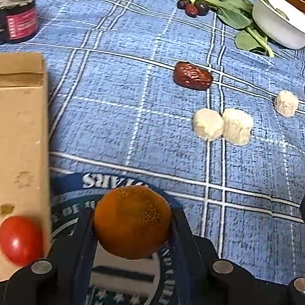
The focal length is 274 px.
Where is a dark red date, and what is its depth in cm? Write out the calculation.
Location: (193, 75)
Edge pixels: (173, 70), (211, 84)
Span in the image = √((211 - 173)² + (84 - 70)²) = 40 px
Actual span ≈ 4.4 cm
Distance from the camera = focal length · actual span / span in the image = 274 · 4.4 / 40 = 30.1 cm
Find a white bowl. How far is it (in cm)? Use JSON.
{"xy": [287, 26], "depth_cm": 34.7}
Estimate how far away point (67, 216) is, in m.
0.190
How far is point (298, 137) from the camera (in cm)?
27.2
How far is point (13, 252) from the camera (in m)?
0.142
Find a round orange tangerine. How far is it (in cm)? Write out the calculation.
Location: (133, 223)
Edge pixels: (93, 222), (170, 222)
Span in the image = 170 - 93 = 77 px
Actual span ≈ 3.1 cm
Distance from the camera = focal length · actual span / span in the image = 274 · 3.1 / 77 = 11.0 cm
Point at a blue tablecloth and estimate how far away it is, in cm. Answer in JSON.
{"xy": [127, 62], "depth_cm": 29.7}
